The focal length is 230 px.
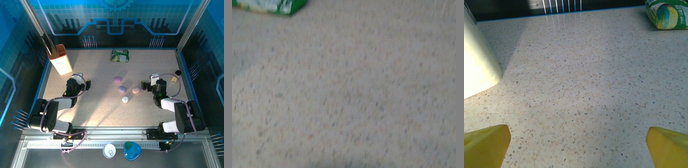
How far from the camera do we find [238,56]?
0.274 metres

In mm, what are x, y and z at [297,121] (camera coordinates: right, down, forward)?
(-41, 34, 210)

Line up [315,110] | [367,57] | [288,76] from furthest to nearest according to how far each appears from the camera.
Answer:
[367,57] > [288,76] > [315,110]

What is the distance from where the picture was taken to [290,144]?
193 mm

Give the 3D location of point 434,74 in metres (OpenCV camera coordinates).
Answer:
(0.100, -0.010, 0.248)

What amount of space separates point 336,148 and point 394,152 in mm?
49

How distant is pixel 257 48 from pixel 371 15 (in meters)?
0.159

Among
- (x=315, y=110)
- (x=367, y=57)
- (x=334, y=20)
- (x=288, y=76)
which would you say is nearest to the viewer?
(x=315, y=110)

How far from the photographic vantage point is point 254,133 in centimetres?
20.2

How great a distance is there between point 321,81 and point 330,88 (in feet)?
0.047

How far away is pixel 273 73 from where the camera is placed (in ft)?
0.832

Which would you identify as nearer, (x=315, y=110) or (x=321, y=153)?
(x=321, y=153)

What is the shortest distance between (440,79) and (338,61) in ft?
0.375

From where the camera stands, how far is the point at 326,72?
25.3 centimetres

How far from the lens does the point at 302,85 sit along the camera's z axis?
0.240m

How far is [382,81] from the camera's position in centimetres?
24.2

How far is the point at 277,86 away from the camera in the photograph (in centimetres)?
24.1

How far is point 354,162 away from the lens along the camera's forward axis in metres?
0.180

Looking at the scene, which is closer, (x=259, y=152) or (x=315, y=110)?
(x=259, y=152)

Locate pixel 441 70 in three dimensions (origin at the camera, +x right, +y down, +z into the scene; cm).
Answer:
(11.0, -1.5, 25.2)

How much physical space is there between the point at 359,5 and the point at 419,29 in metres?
0.098

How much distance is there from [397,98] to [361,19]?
146 mm

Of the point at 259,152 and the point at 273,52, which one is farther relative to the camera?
the point at 273,52
